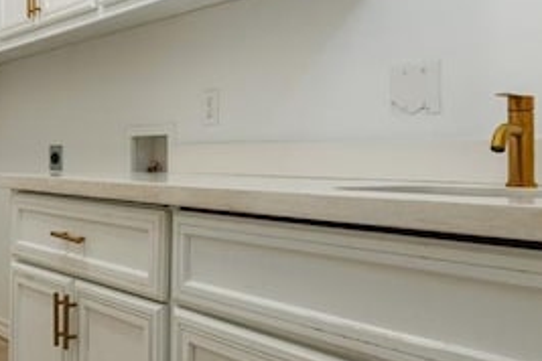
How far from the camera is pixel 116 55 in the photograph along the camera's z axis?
2184 millimetres

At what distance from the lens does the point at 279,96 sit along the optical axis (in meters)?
1.70

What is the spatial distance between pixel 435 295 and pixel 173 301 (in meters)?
0.48

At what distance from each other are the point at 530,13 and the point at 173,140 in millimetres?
1081

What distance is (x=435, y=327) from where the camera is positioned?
771 millimetres

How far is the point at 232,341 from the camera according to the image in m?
0.96

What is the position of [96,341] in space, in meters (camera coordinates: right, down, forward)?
(-0.37, 0.34, 1.19)

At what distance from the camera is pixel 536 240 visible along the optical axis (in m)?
0.67

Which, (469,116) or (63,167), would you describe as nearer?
(469,116)

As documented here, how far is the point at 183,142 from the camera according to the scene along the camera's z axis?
76.6 inches

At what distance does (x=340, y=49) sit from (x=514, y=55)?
40 centimetres

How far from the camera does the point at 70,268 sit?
4.12ft

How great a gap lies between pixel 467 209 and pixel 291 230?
0.26 meters

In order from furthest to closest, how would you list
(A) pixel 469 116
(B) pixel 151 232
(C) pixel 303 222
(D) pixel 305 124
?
(D) pixel 305 124, (A) pixel 469 116, (B) pixel 151 232, (C) pixel 303 222

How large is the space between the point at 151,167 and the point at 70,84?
629 mm

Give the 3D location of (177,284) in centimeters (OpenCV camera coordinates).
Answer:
(-17, 19, 105)

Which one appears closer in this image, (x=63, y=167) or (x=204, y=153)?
(x=204, y=153)

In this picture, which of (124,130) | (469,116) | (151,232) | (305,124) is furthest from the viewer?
(124,130)

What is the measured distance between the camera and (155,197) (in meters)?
1.05

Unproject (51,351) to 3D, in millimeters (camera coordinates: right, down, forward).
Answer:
(-509, 400, 1302)

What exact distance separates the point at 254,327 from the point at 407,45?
0.83 m

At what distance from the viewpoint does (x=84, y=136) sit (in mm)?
2338

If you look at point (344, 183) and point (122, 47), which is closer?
point (344, 183)
